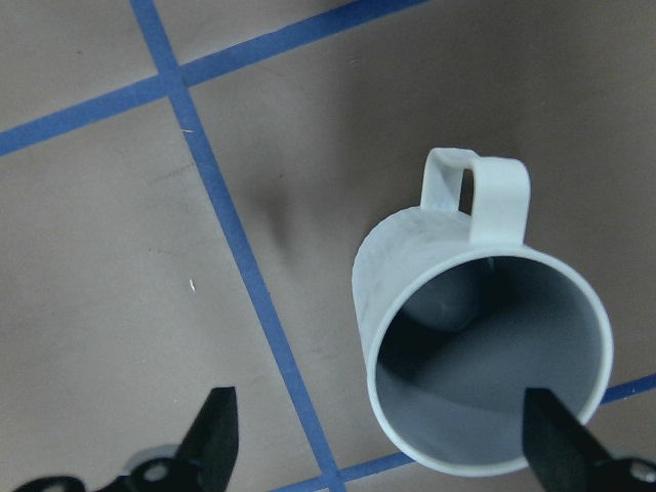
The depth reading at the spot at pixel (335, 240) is 24.7 centimetres.
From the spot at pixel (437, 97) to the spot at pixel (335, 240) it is 8.5 centimetres.
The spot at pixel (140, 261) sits 24.7 centimetres from the camera.
